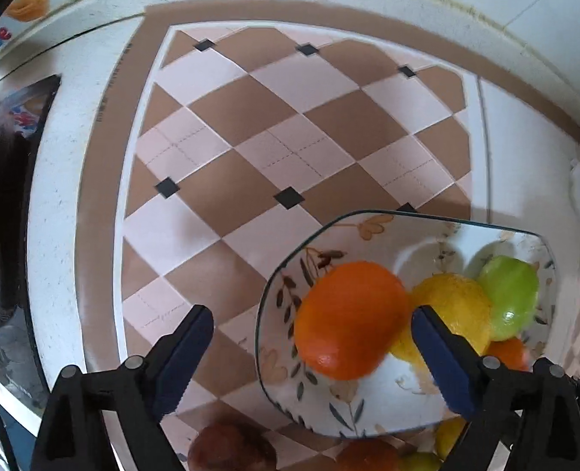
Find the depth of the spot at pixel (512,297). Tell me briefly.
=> I'd estimate 11.8 cm.
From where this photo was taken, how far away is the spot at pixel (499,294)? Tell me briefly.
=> The spot at pixel (499,294) sits about 12.4 cm away.
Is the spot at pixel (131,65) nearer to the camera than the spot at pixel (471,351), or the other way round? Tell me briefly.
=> The spot at pixel (471,351) is closer.
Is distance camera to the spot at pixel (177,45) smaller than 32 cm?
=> Yes
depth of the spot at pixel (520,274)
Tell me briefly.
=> The depth is 12.0 cm.
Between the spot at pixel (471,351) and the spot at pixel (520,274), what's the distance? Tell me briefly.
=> Approximately 10.4 cm.
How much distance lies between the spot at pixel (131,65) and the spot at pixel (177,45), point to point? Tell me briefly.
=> Roughly 4.4 cm.
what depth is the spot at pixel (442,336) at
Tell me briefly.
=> About 7.8 cm.
